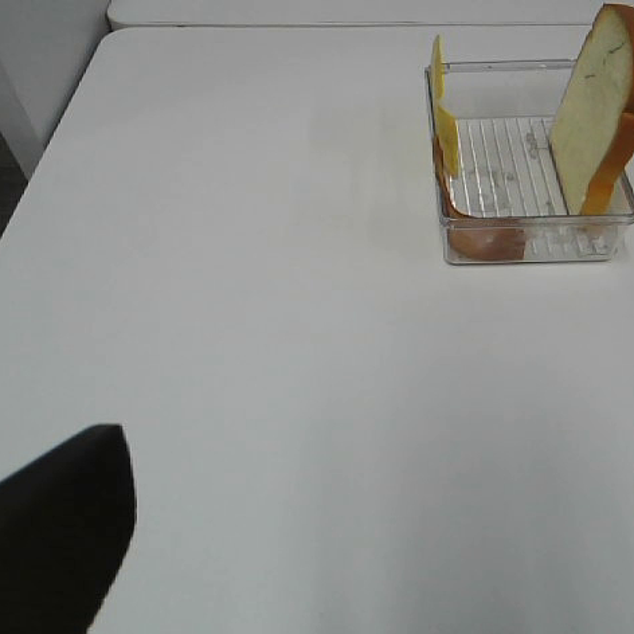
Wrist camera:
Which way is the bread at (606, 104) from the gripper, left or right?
The answer is right.
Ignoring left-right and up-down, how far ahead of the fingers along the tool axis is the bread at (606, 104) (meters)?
0.36 meters ahead.
